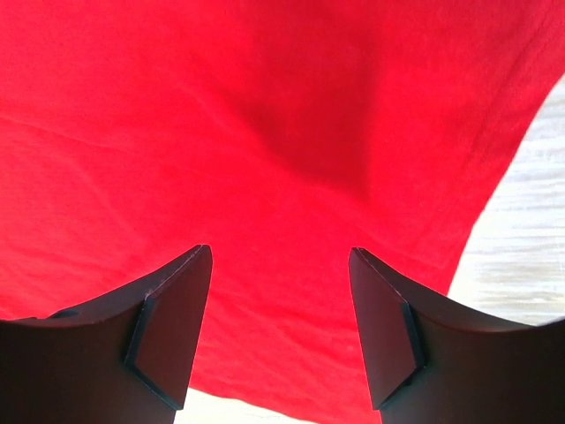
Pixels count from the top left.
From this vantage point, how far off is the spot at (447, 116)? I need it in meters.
Around 0.167 meters.
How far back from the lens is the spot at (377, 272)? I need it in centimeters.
Depth: 11.0 centimeters.
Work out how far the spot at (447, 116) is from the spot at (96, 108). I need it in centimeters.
About 19.6 centimeters.
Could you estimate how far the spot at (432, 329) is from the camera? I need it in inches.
Around 2.6 inches.
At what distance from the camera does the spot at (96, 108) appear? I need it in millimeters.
Close to 205 millimeters.
